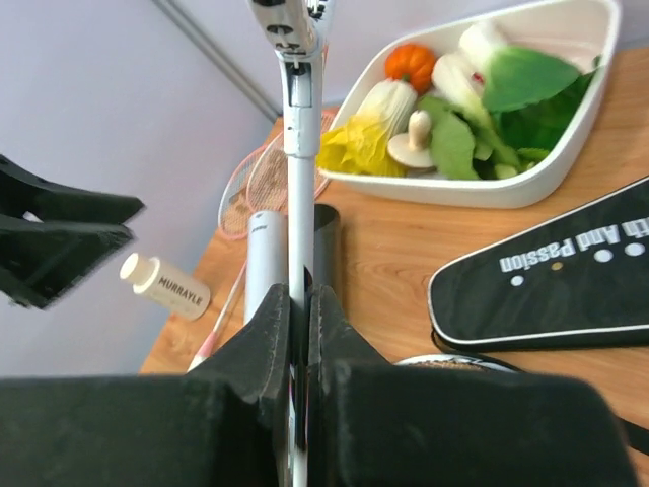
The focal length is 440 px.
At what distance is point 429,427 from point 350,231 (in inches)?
24.72

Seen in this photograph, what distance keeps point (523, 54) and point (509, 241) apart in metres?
0.21

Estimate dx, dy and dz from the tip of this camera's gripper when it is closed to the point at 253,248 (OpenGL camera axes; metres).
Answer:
(-0.099, 0.010, -0.531)

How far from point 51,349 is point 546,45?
2.970ft

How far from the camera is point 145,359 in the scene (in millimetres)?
817

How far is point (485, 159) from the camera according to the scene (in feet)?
1.59

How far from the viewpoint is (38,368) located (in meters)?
0.74

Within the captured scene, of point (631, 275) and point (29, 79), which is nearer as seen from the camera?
point (631, 275)

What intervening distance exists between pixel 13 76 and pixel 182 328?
0.51 metres

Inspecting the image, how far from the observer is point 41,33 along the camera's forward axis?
69.3 centimetres

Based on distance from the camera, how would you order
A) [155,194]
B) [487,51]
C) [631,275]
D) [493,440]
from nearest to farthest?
[493,440]
[631,275]
[487,51]
[155,194]

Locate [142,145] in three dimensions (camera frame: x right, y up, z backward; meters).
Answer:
(-0.358, 0.192, -0.832)

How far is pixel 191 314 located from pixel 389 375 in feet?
2.57

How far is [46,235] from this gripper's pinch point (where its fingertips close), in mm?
233

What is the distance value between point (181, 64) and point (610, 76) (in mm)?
738

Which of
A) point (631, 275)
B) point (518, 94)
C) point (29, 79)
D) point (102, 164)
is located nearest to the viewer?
point (631, 275)

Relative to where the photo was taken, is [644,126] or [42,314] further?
[42,314]

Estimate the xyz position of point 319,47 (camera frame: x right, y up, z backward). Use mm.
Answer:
(-1, 45, -99)

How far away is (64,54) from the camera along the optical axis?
72.1 centimetres

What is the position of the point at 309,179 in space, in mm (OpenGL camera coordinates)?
(-4, 16, -111)

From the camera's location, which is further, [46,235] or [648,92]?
[648,92]

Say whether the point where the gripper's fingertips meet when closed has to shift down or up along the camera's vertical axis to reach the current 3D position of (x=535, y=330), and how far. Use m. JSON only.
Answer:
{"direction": "down", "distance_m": 0.064}

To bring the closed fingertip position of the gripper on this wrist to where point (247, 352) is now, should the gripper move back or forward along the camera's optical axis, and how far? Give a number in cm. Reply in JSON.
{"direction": "back", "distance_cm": 6.3}

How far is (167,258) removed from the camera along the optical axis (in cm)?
88.9

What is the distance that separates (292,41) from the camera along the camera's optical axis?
9.1 cm

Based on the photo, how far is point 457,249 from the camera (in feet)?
1.74

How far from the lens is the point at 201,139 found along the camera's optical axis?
0.92 metres
